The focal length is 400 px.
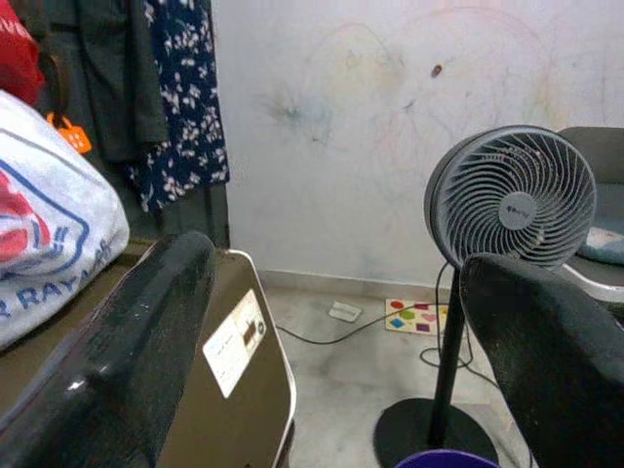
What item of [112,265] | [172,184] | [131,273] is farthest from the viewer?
[172,184]

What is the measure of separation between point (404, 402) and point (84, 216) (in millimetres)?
936

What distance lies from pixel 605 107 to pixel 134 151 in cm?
132.2

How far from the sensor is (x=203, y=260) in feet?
0.301

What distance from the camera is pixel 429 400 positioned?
1041 mm

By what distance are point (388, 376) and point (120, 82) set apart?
39.40 inches

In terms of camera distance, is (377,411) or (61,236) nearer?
(61,236)

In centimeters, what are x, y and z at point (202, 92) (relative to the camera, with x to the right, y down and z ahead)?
(-30.8, -38.2, 108.8)

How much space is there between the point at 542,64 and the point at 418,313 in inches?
34.70

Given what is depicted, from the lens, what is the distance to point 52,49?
0.663 meters

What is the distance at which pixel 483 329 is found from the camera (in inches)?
3.68

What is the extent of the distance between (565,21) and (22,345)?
4.661ft

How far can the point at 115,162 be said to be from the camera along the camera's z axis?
85.4 centimetres

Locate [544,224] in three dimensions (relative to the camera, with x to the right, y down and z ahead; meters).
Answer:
(0.369, -0.010, 0.635)

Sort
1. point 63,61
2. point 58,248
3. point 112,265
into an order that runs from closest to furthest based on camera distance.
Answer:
point 58,248 < point 112,265 < point 63,61

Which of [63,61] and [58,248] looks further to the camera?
[63,61]

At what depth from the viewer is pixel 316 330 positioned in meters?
1.327

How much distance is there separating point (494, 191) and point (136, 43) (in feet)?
2.335

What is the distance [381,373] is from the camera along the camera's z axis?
3.792 ft

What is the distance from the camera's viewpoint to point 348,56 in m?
1.242

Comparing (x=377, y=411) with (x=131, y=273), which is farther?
(x=377, y=411)

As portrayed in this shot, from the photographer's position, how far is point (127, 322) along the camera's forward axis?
0.201ft

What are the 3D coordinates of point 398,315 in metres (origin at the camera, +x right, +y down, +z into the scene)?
(0.297, 0.299, 1.410)
